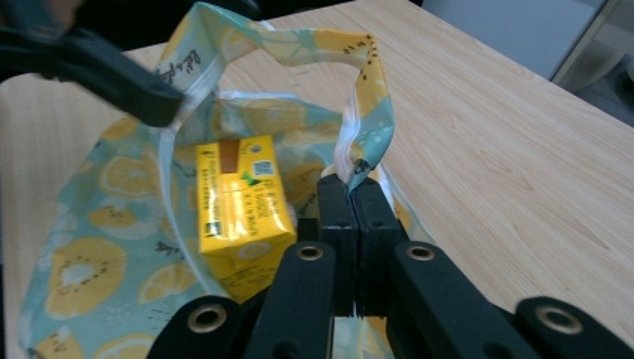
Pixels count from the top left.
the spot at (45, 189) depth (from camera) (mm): 275
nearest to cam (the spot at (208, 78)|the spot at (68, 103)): spot at (208, 78)
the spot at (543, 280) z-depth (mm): 247
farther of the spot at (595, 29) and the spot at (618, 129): spot at (595, 29)
